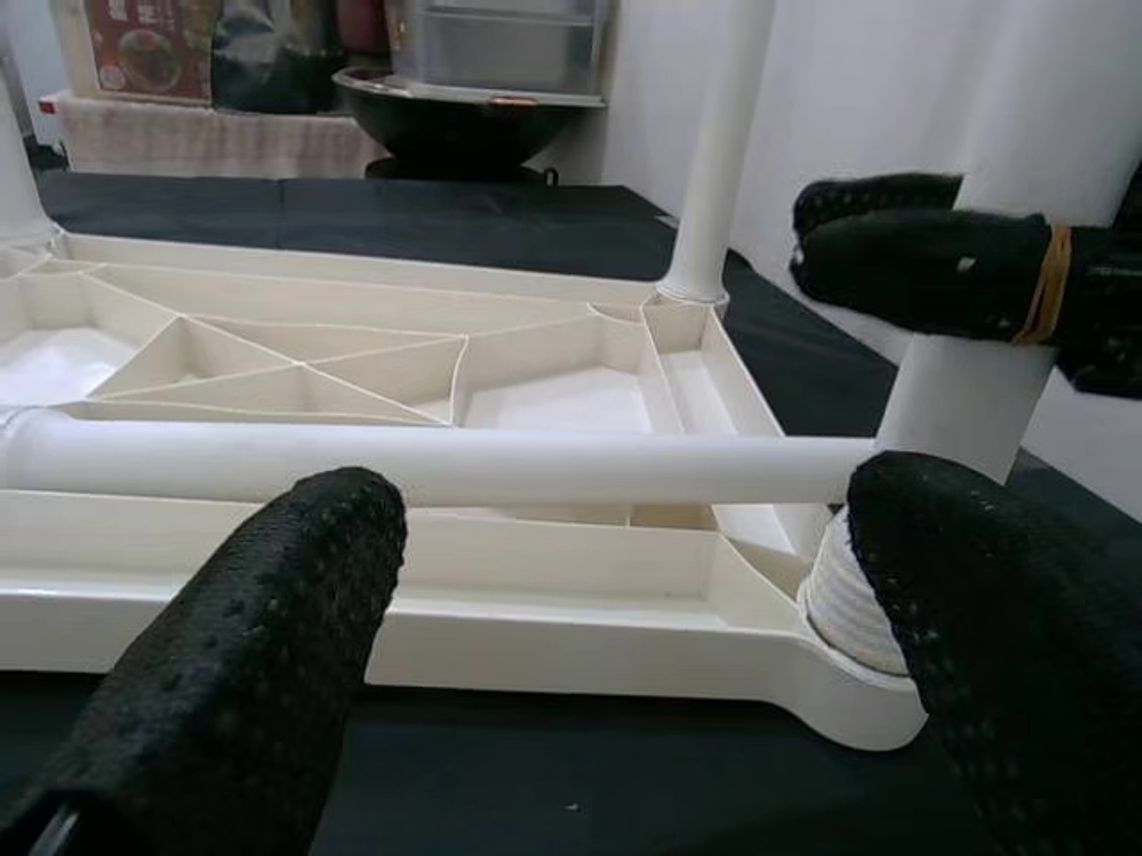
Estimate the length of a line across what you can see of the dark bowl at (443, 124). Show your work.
Real span ≈ 24.9 cm
Endpoints: (350, 107), (546, 144)
Span in the image = √((546 - 350)² + (144 - 107)²) = 199 px
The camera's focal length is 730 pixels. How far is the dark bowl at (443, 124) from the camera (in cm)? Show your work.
Distance from the camera = focal length · real span / span in the image = 730 · 24.9 / 199 = 91.3 cm
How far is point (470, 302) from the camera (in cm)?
44.9
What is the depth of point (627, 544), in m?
0.255
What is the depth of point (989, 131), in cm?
16.6
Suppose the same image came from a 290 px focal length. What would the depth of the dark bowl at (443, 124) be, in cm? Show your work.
Distance from the camera = focal length · real span / span in the image = 290 · 24.9 / 199 = 36.3 cm
